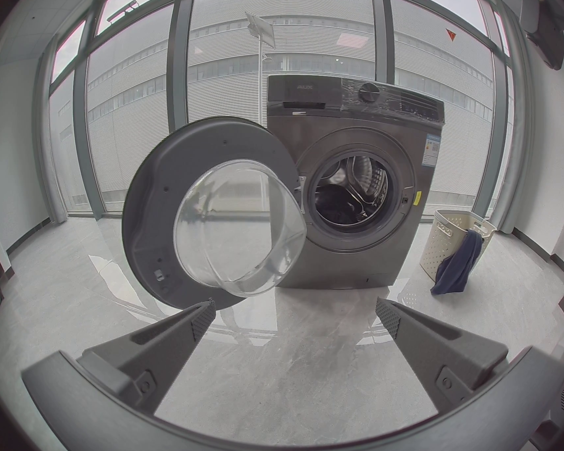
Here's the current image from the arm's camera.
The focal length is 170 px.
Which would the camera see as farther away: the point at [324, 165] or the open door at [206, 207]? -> point at [324, 165]
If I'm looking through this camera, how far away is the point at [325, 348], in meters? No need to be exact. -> 0.54
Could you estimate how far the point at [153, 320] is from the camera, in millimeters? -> 603
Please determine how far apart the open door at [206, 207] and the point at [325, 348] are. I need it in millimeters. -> 611
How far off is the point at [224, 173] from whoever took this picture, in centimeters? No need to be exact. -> 30
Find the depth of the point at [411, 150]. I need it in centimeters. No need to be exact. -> 43
